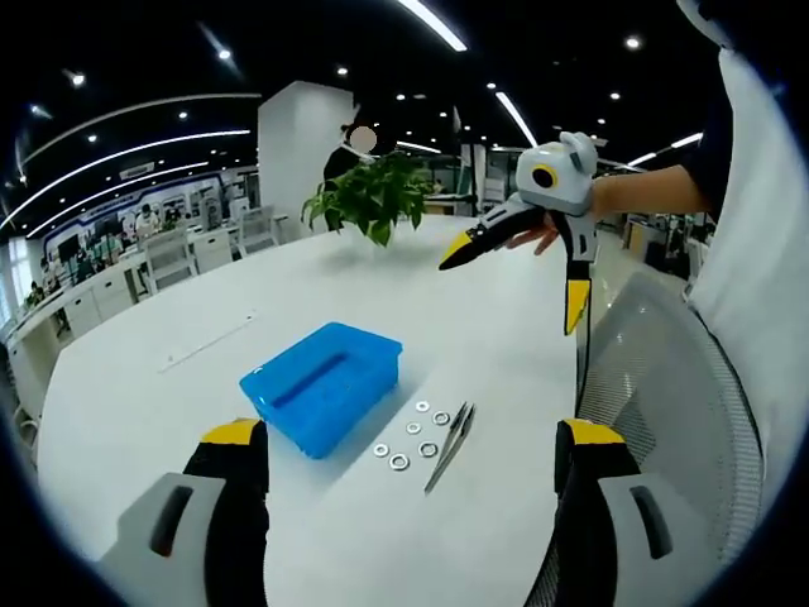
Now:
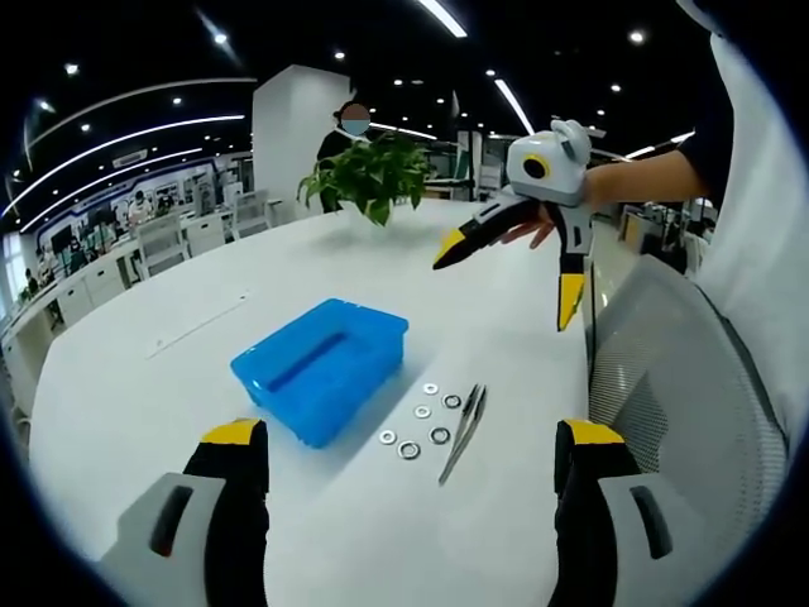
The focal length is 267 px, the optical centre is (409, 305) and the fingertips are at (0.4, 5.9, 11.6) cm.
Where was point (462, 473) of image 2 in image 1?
[449, 483]
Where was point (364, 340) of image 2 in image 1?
[362, 361]
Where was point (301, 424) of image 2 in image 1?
[303, 437]
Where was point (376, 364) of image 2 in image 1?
[372, 384]
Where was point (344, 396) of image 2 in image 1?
[343, 412]
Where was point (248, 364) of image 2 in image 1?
[255, 383]
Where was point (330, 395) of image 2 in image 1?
[330, 411]
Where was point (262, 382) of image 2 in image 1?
[267, 399]
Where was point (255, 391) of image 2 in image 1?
[262, 407]
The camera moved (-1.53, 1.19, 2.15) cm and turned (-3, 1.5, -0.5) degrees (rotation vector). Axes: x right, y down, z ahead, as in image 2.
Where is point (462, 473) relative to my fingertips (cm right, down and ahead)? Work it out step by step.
In image 1: (449, 483)
Lens distortion: too large to triangulate
Estimated depth ≈ 18.6 cm
Right of the camera ≈ 4.4 cm
Down from the camera ≈ 13.9 cm
Offset = (right, down, depth) - fingertips = (4.4, 13.9, 18.6) - (0.4, 5.9, 11.6) = (4.0, 8.0, 7.0) cm
Would the fingertips close on that exact spot? no
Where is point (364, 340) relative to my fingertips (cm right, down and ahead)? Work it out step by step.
In image 1: (362, 361)
Lens distortion: small
With the camera's turn undone = (362, 361) rotated by (3, -1.5, 0.5) degrees = (355, 346)
Disparity in x = 355 - 364 = -9 px, too small to triangulate
Estimated depth ≈ 33.9 cm
Right of the camera ≈ -5.8 cm
Down from the camera ≈ 4.6 cm
Offset = (right, down, depth) - fingertips = (-5.8, 4.6, 33.9) - (0.4, 5.9, 11.6) = (-6.2, -1.3, 22.3) cm
Would the fingertips close on that exact spot? no
